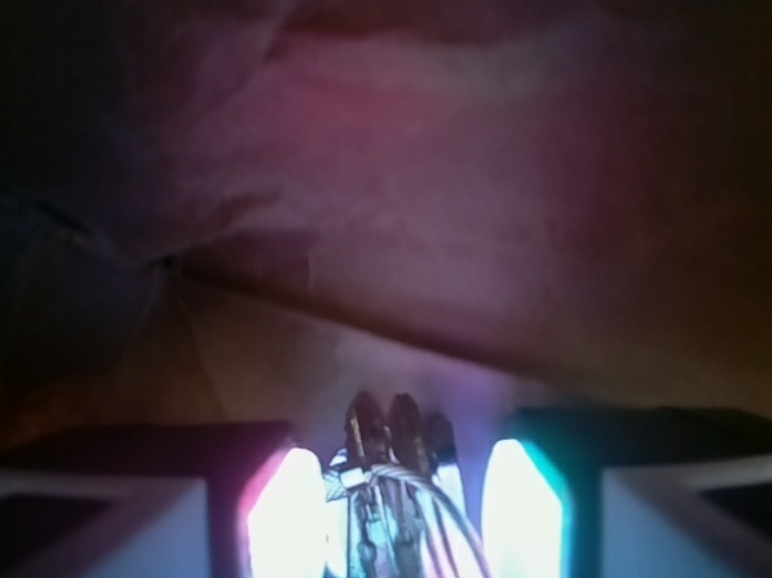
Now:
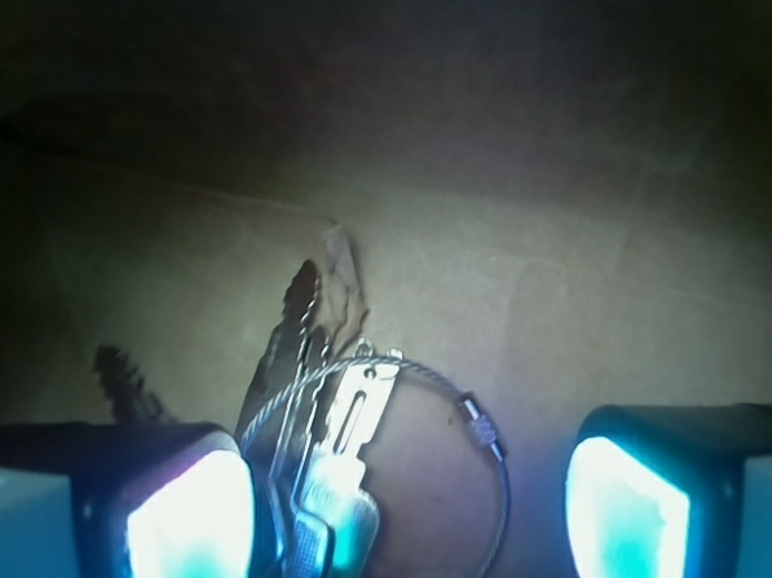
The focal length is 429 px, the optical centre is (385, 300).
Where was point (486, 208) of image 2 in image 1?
out of view
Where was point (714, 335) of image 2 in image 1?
out of view
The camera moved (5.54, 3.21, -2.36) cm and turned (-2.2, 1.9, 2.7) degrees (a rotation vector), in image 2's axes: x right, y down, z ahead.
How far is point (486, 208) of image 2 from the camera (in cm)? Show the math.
In image 1: out of view, so can't triangulate
Estimated depth ≈ 8.8 cm
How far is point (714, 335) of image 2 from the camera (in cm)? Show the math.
In image 1: out of view, so can't triangulate
Estimated depth ≈ 8.1 cm
